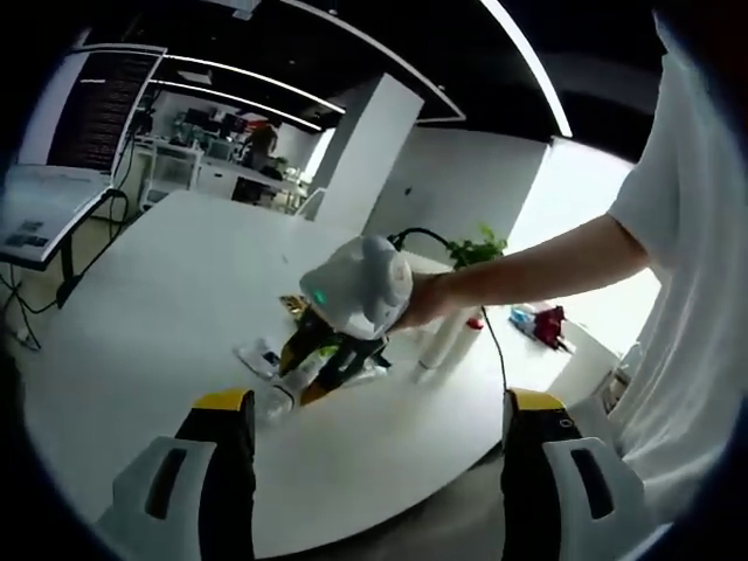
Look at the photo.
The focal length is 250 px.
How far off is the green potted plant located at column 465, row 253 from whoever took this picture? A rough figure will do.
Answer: 114 centimeters
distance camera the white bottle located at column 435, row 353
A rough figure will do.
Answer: 37 centimeters
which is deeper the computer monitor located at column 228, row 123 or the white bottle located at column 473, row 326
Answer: the computer monitor
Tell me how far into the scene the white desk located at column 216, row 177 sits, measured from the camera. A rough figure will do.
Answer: 179 centimeters
